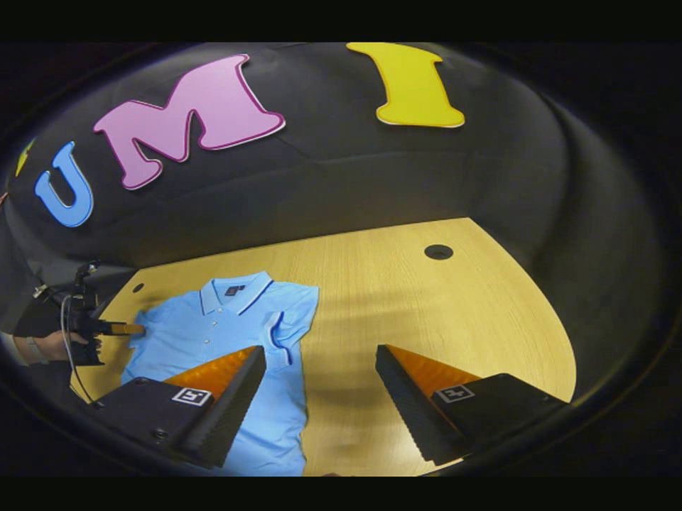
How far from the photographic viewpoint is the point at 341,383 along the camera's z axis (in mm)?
262

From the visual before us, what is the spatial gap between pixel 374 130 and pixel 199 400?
445mm

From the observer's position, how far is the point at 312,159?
38.7 centimetres

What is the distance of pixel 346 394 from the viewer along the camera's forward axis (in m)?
0.25

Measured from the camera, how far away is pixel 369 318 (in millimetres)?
344

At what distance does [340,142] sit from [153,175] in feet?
1.33

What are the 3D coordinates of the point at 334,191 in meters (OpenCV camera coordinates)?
(-0.011, -0.151, 0.457)

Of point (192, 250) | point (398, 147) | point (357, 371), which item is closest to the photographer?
point (357, 371)

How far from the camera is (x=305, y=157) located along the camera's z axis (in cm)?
38.3

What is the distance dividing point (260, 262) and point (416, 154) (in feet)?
1.47

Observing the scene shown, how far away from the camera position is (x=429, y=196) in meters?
0.48

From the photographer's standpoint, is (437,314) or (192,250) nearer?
(437,314)

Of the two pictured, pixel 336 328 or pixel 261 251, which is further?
pixel 261 251

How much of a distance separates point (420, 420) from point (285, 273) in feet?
1.44

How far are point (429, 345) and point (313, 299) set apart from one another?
21.6cm

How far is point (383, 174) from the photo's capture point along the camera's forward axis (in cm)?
42.9

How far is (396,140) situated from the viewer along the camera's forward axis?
0.36 meters

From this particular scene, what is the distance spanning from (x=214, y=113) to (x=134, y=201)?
1.108 ft

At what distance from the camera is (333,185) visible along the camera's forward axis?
1.452 feet

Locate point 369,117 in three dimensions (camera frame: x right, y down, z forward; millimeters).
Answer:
(56, -271, 324)

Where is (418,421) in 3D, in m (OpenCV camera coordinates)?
(0.038, 0.083, 0.070)

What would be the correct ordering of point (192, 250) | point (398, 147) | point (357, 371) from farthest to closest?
point (192, 250) > point (398, 147) > point (357, 371)
